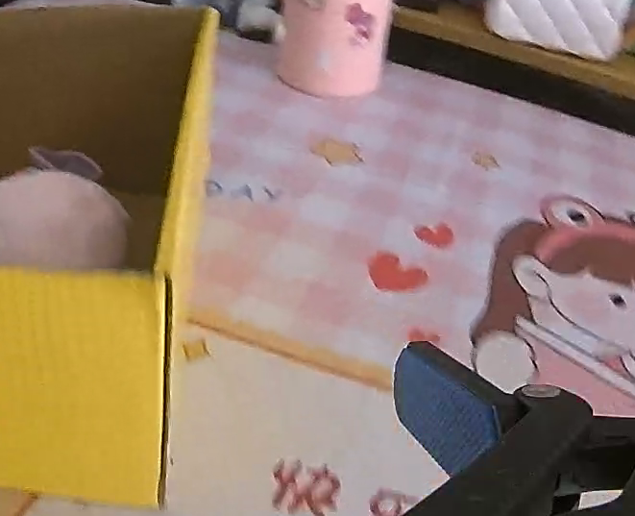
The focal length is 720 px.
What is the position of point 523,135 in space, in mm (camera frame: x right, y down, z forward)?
(163, -91, 541)

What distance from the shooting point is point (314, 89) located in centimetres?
54.1

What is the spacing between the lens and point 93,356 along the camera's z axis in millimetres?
197

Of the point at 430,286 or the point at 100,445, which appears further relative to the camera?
the point at 430,286

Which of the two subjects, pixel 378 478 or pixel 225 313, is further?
pixel 225 313

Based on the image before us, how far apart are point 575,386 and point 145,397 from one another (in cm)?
22.3

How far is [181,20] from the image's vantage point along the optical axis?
34.1cm

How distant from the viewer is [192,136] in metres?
0.252

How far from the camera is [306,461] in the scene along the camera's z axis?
0.936 ft

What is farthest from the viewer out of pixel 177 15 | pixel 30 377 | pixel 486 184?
pixel 486 184

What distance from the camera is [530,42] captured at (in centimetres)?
59.1

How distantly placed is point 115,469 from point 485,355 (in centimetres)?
19.1

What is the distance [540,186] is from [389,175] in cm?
11.1

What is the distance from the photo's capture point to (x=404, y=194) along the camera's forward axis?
0.453m

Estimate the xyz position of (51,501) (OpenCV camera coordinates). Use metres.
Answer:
(-0.096, 0.094, 0.248)

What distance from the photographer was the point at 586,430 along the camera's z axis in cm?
8.7

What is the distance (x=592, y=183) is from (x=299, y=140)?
22.0 cm

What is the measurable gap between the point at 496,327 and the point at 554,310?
0.142 ft

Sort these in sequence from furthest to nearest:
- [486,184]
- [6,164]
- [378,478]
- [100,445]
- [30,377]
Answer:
[486,184], [6,164], [378,478], [100,445], [30,377]

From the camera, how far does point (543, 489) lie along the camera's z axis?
0.254 feet

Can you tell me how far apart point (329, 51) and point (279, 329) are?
0.848ft

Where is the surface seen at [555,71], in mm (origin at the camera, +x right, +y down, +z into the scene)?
(214, -156, 593)

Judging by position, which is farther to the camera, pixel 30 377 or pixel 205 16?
pixel 205 16
